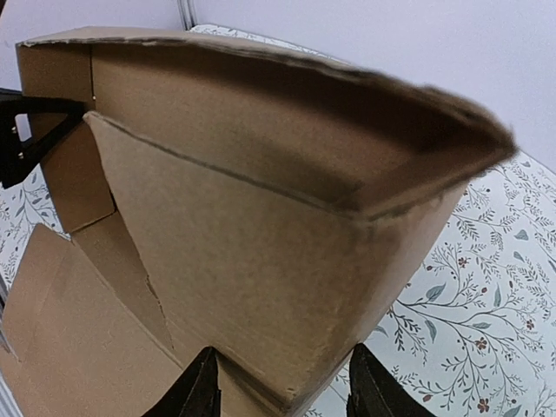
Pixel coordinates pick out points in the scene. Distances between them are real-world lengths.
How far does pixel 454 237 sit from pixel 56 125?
0.45 metres

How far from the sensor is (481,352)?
10.30 inches

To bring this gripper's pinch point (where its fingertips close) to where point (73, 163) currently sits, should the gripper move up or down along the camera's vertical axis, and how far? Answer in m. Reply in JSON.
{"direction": "up", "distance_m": 0.090}

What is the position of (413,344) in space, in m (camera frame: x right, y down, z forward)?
(0.146, 0.149, 0.276)

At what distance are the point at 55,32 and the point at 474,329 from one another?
85.6 centimetres

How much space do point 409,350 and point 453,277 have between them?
0.11m

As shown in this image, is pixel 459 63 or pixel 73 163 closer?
pixel 73 163

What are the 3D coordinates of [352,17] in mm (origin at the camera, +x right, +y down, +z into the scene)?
(136, -352, 464)

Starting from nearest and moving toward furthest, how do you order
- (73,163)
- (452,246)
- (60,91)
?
(60,91) → (73,163) → (452,246)

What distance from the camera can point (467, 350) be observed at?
0.869 feet

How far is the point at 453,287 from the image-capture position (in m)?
0.31

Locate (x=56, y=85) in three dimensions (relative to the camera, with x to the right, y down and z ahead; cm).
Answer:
(-16.6, -9.0, 16.5)

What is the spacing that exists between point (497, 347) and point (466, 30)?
46.6cm

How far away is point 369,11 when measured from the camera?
1.428 feet

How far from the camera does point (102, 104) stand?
19.4 cm

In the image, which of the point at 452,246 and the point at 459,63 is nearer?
the point at 452,246

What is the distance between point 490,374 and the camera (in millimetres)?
246

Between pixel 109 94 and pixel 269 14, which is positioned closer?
pixel 109 94

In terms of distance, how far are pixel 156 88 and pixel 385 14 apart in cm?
46.1

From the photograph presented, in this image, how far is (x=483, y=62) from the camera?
0.37 metres

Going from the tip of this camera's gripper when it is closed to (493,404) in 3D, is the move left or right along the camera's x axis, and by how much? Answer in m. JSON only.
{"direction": "right", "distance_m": 0.246}

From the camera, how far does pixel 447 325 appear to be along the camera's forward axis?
28.3 cm

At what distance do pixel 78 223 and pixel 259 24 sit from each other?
1.906 ft

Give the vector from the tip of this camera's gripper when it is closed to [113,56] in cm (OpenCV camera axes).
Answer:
(-11.3, -15.3, 6.7)

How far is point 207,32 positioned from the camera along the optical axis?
2.096 feet

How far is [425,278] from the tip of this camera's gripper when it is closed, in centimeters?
28.2

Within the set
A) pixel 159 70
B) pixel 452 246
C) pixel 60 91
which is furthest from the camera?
pixel 452 246
